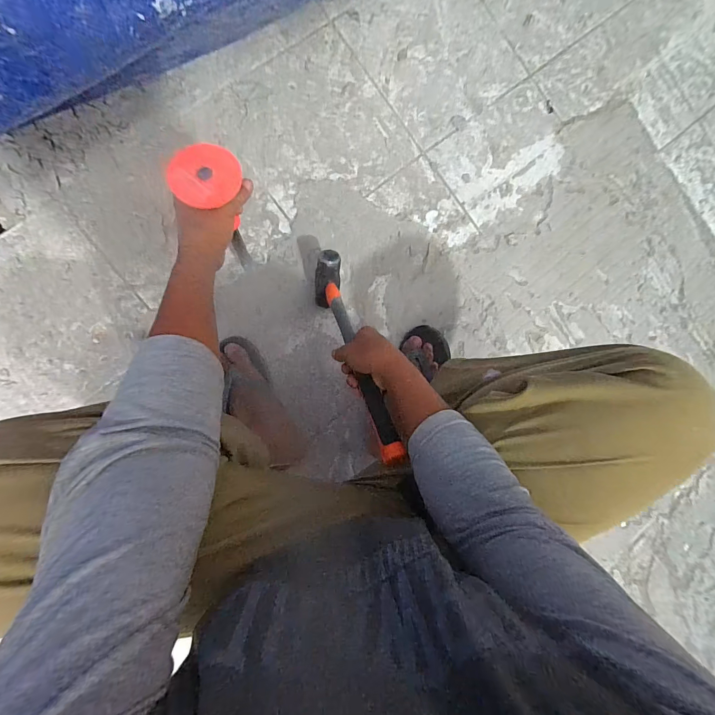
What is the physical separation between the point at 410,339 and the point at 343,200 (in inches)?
11.73

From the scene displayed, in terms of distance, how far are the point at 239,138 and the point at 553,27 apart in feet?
2.338

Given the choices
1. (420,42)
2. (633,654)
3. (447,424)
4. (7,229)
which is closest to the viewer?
(633,654)

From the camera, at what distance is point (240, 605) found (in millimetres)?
251

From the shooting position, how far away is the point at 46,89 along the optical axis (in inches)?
15.62

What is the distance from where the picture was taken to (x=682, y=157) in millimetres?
813

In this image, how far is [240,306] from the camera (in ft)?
2.158

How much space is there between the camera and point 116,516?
221 millimetres

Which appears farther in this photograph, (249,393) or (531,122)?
(531,122)

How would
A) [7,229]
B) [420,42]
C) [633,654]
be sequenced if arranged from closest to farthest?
1. [633,654]
2. [7,229]
3. [420,42]

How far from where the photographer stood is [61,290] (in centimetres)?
61.3

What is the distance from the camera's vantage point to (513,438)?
0.391 metres

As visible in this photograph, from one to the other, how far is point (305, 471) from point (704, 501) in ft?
3.033

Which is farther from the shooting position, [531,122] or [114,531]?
[531,122]

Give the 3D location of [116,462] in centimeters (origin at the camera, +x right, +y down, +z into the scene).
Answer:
(-17.1, 7.5, 25.5)

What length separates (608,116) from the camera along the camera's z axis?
0.785 meters

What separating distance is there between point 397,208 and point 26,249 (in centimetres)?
65.6

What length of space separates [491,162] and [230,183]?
575mm

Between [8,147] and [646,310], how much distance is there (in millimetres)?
1256

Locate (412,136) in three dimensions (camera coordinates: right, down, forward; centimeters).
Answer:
(11.0, -44.2, 71.8)

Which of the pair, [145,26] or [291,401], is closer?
[145,26]

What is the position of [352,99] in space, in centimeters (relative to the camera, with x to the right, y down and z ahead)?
(-0.9, -50.1, 69.7)

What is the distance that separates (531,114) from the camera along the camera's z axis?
75.7cm
